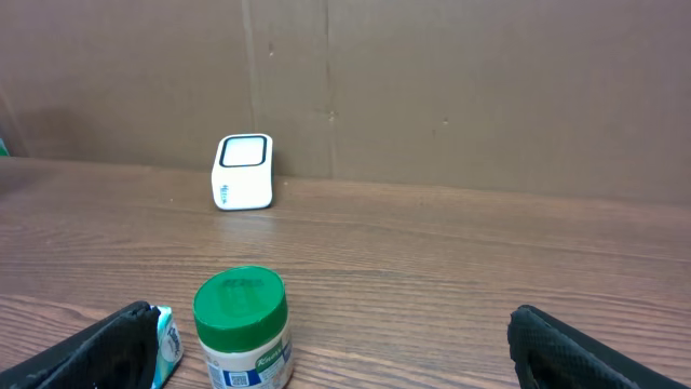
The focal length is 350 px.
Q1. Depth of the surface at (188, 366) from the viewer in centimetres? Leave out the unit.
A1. 30

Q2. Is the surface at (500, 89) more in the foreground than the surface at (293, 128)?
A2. yes

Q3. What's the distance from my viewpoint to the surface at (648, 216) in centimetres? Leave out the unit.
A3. 51

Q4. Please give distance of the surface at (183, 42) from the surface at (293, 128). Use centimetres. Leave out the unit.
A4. 25

